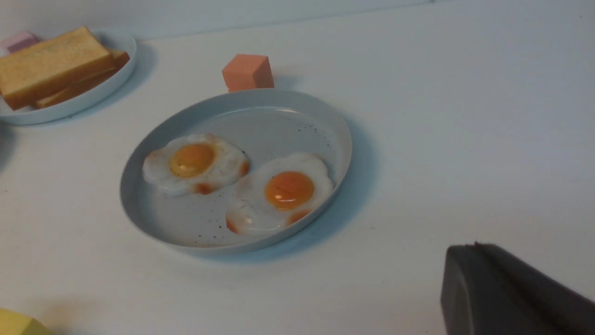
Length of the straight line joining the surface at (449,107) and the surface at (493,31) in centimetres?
~14.2 centimetres
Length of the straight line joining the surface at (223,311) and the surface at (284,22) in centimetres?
~39.7 centimetres
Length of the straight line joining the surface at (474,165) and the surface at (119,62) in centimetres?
~39.3 centimetres
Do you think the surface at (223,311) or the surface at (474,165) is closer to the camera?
The surface at (223,311)
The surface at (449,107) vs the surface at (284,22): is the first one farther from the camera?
No
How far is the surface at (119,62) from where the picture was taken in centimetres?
~48.0 centimetres
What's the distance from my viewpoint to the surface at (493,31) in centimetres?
~45.5 centimetres
